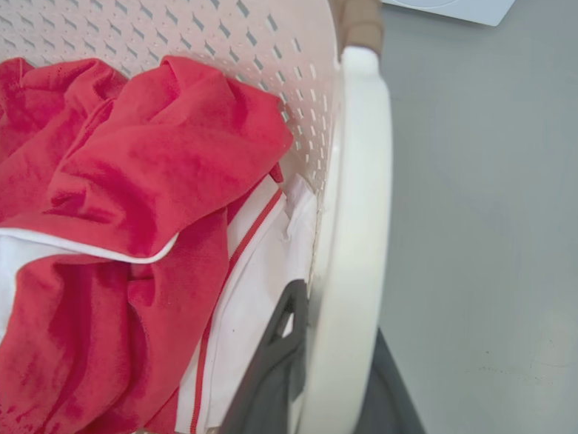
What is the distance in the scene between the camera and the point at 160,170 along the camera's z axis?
131 mm

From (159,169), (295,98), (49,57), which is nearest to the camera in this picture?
(159,169)

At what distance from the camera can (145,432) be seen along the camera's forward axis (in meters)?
0.16

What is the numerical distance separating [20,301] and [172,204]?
0.06 meters

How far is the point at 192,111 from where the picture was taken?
0.14 m

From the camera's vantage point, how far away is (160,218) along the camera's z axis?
0.425ft

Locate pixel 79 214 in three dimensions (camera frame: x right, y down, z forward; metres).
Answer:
(-0.075, -0.001, 0.135)

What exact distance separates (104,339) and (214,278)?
0.148ft

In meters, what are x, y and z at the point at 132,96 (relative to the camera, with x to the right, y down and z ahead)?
(-0.062, -0.048, 0.151)

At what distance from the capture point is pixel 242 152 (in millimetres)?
139

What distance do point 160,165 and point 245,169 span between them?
29 mm

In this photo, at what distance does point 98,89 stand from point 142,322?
114 millimetres

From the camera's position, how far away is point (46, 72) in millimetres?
189

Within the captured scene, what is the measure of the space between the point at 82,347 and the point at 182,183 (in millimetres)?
73

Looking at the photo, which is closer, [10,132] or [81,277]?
[81,277]

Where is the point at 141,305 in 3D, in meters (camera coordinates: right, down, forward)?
(-0.054, 0.033, 0.136)

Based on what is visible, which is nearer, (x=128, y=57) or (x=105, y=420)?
(x=105, y=420)

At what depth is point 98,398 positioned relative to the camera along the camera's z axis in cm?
13.8

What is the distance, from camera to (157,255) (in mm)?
128

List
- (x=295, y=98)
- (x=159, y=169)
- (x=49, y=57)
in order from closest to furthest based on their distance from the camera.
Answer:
(x=159, y=169) < (x=295, y=98) < (x=49, y=57)

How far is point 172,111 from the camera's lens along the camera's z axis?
0.14 metres

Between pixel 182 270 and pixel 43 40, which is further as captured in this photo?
pixel 43 40
